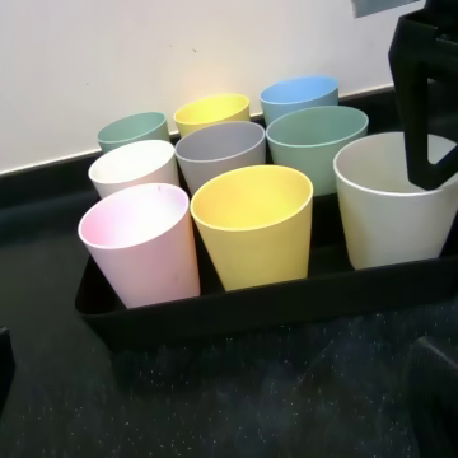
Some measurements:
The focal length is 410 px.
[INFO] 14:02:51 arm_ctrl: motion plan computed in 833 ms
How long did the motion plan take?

833 ms

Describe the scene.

Several cups in soft colours stand in rows in a black tray on a dark, speckled surface. A pale wall is behind them, and dark gripper parts show at the edges of the view.

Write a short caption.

Pastel cups in a black tray

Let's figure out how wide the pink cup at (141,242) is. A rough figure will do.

3 inches

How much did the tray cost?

The photo doesn't show what the tray cost, so I can't tell.

